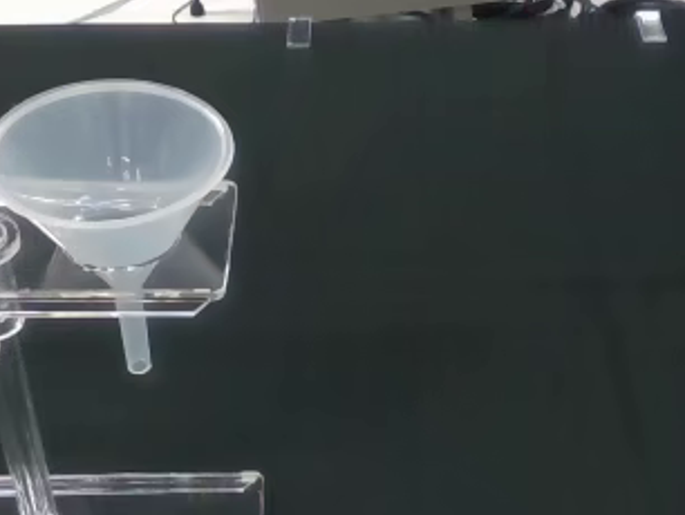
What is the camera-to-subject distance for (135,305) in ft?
1.650

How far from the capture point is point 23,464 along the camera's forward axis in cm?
59.8

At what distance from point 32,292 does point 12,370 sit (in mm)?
69

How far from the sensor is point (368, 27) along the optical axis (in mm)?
1060

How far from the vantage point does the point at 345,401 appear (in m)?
0.723

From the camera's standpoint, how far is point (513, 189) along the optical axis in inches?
34.76

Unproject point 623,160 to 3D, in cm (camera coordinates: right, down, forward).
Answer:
(18.7, -6.5, 90.8)

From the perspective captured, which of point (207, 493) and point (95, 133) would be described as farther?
point (207, 493)

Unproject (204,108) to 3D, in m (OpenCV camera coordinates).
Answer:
(-0.052, -0.056, 0.520)

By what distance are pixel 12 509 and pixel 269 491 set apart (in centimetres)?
12.4

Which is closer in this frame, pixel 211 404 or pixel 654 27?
pixel 211 404

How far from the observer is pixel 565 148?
0.921 m

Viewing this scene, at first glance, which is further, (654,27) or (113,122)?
(654,27)

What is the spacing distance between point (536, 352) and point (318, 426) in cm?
13.3

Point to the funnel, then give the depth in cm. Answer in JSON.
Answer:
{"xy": [108, 175], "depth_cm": 53.0}

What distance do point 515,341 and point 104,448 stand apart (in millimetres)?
233

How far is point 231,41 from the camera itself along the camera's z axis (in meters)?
1.046

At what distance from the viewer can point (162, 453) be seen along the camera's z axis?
695 mm
